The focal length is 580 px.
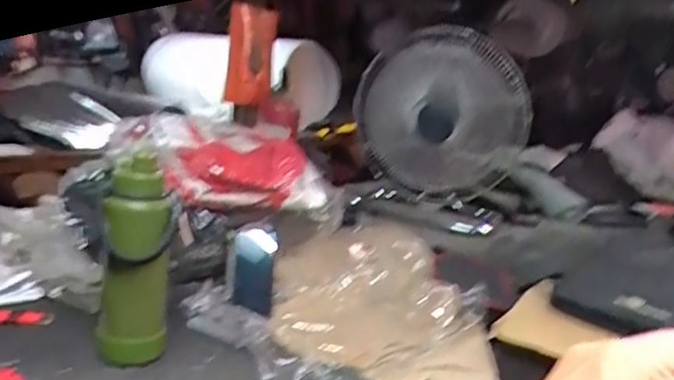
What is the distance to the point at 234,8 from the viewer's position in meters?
2.029

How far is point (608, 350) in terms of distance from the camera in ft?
0.720

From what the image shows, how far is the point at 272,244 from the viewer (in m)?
1.180

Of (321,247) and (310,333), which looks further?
(321,247)

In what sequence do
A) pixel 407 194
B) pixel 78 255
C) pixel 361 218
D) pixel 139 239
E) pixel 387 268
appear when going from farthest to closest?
pixel 407 194
pixel 361 218
pixel 387 268
pixel 78 255
pixel 139 239

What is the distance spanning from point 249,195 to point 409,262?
0.421 metres

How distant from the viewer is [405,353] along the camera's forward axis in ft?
3.187

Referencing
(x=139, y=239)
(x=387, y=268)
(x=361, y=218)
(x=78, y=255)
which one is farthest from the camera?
(x=361, y=218)

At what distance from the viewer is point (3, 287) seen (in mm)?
1059

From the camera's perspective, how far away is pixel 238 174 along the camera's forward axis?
120.0 centimetres

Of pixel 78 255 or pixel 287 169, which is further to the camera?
pixel 287 169

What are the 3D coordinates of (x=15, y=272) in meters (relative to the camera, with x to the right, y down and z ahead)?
(-0.601, 0.155, 1.088)

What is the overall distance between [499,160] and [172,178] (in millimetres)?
1144

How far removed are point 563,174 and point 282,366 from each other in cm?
184.7

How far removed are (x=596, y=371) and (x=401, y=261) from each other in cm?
116.1

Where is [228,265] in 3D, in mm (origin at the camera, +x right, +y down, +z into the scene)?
(-207, 144, 1107)

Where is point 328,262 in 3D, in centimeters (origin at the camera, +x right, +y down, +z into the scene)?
(-1.8, 15.8, 126.2)

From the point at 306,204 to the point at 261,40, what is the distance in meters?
0.804

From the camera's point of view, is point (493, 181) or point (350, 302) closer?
point (350, 302)

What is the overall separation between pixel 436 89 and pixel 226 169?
769 mm

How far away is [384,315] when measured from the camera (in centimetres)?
109.3

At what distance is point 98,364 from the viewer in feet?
2.736

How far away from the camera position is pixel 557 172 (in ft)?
7.625
